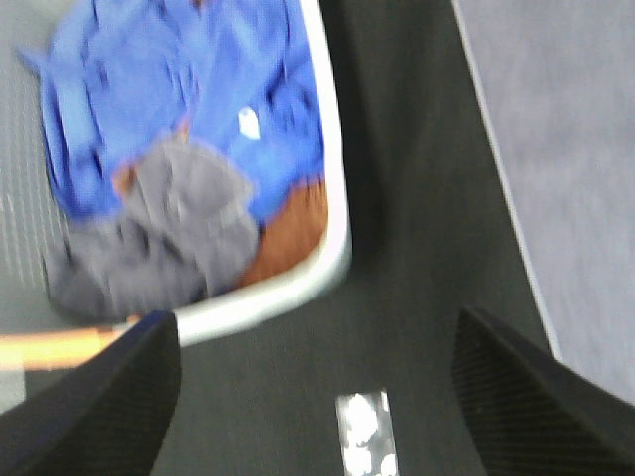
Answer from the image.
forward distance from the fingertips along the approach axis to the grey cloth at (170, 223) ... 11.2 inches
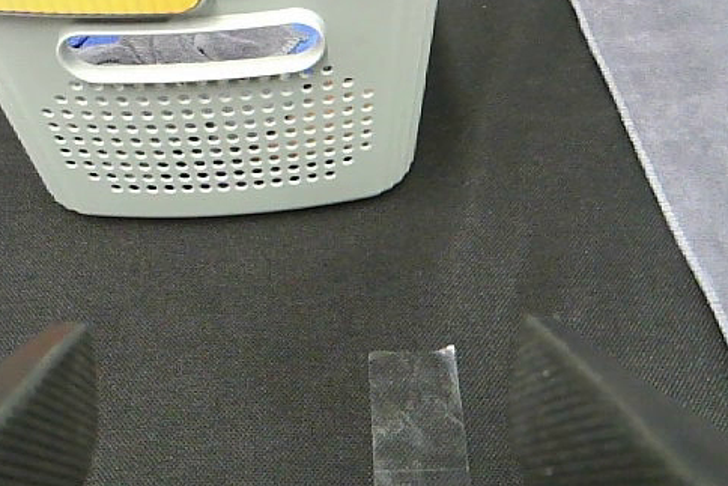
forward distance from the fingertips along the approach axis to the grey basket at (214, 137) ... 10.8 inches
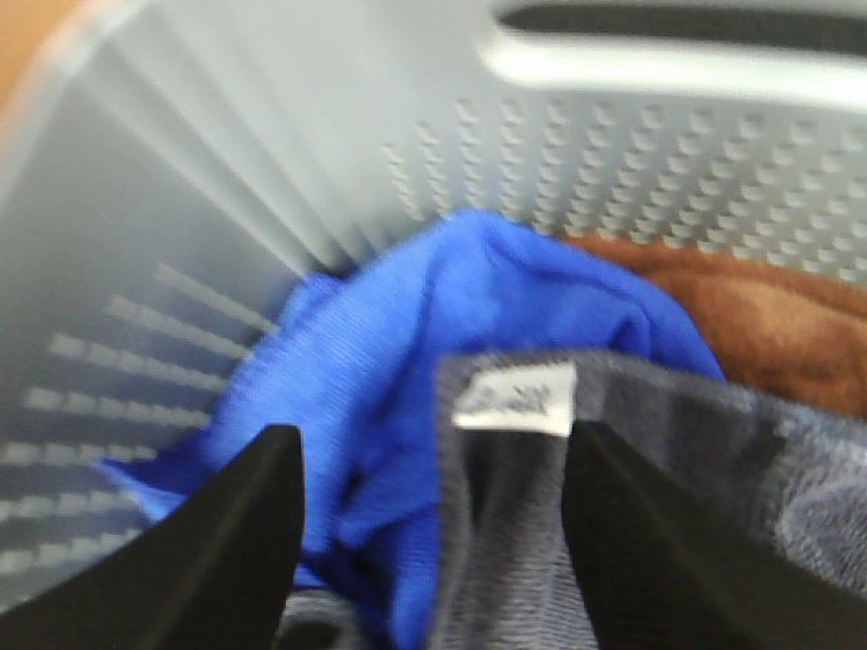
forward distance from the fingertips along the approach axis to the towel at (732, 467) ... 1.0 inches
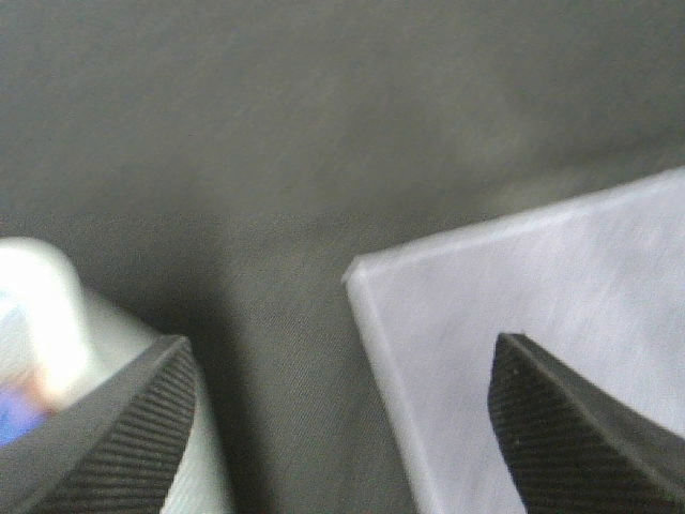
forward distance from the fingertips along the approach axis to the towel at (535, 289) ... 10.5 inches
